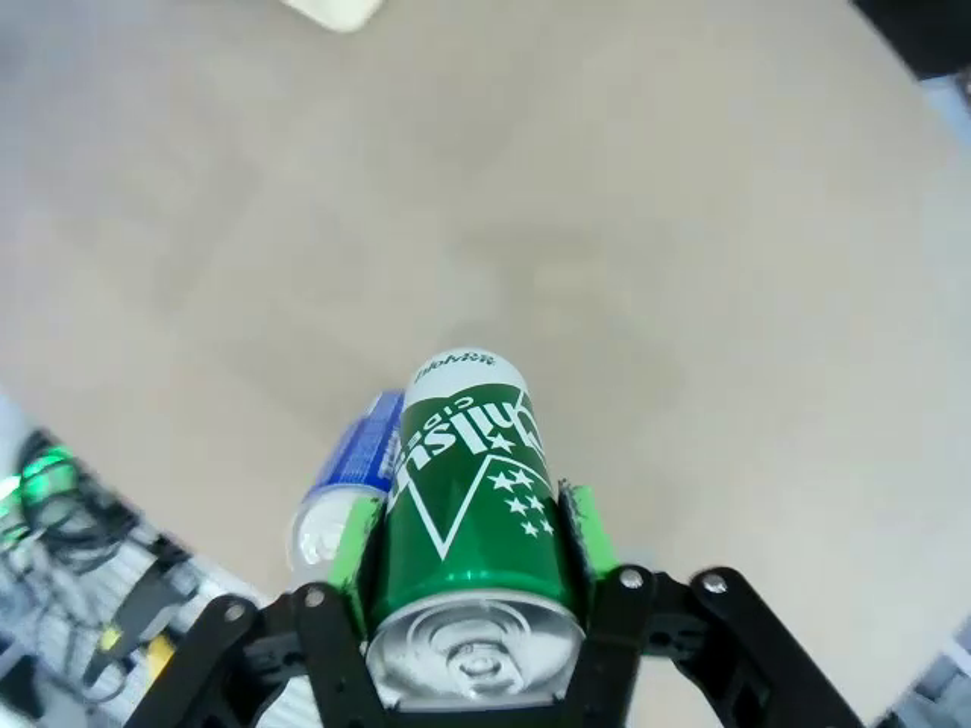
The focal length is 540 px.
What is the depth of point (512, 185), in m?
0.294
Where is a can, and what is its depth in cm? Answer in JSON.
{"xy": [474, 602], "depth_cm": 10.0}
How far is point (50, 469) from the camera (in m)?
0.418
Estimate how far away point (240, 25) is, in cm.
26.4
